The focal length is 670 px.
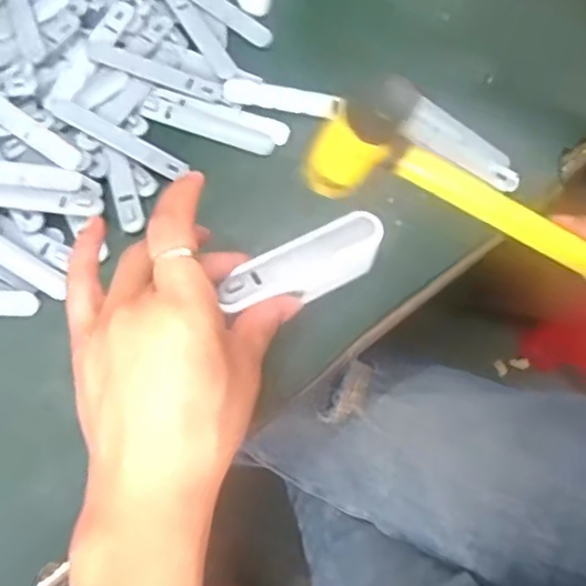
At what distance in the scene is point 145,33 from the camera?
0.46 metres

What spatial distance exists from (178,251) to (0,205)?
16.7 cm

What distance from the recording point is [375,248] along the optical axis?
0.38 metres

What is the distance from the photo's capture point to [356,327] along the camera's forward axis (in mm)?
393

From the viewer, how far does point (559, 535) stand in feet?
1.44

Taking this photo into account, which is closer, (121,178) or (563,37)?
(121,178)

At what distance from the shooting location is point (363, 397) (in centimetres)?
47.7

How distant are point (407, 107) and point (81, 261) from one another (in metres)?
0.24

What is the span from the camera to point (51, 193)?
0.40 meters

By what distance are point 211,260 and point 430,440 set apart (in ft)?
0.68

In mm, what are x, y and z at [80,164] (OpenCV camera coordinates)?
(-133, -80, 419)

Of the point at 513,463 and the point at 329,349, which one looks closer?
the point at 329,349

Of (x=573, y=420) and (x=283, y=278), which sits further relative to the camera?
(x=573, y=420)

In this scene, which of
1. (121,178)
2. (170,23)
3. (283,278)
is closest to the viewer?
(283,278)

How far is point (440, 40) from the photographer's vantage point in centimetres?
48.0

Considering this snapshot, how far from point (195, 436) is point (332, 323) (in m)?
0.13

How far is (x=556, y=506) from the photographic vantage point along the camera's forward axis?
1.428ft

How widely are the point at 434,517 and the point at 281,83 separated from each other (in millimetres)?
312

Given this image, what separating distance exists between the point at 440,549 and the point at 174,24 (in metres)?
0.41

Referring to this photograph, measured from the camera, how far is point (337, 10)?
19.04 inches

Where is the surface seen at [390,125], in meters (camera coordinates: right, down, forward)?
(0.064, -0.109, 0.439)

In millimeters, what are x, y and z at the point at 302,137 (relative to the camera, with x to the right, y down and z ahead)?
(6, -103, 442)

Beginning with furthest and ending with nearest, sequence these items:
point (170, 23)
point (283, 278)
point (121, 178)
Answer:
1. point (170, 23)
2. point (121, 178)
3. point (283, 278)
